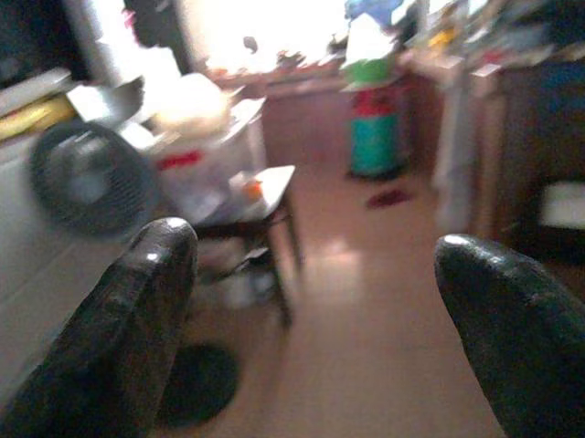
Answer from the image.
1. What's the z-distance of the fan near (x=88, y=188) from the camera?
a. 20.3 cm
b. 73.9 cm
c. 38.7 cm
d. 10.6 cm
b.
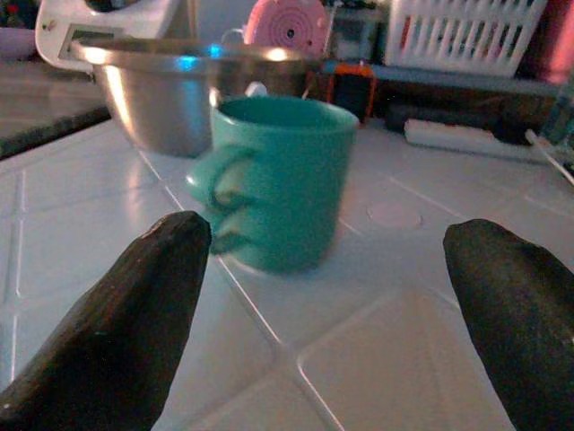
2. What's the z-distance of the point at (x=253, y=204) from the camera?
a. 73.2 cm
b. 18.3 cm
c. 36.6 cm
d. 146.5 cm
b.
